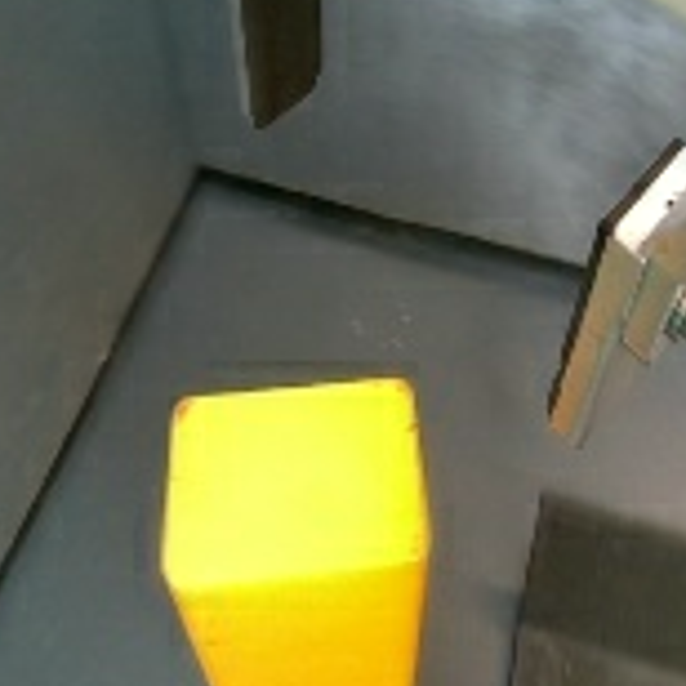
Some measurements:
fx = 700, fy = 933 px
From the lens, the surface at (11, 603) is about 0.29 metres away.
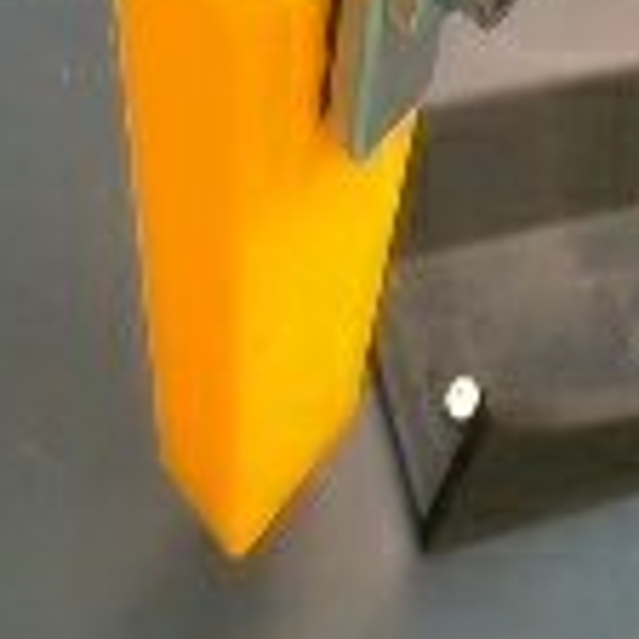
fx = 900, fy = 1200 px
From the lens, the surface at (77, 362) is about 0.30 metres away.
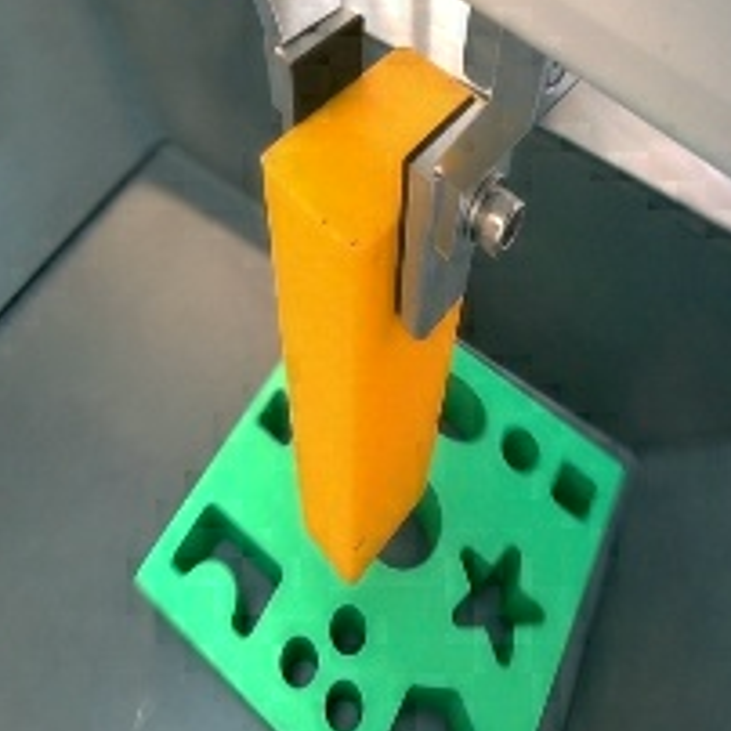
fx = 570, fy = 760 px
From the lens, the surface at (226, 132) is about 0.52 metres away.
